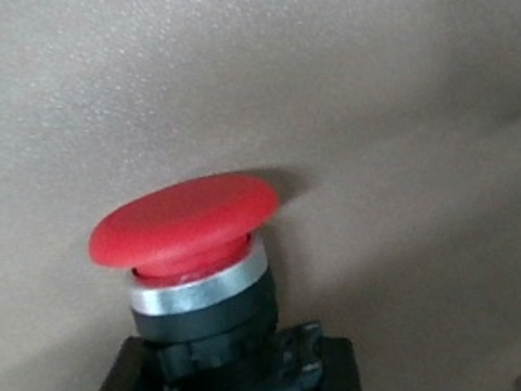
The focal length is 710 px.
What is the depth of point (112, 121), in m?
0.16
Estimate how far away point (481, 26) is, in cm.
15.8
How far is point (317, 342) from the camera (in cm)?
15.3
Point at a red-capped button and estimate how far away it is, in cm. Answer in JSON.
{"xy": [183, 232], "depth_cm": 13.6}
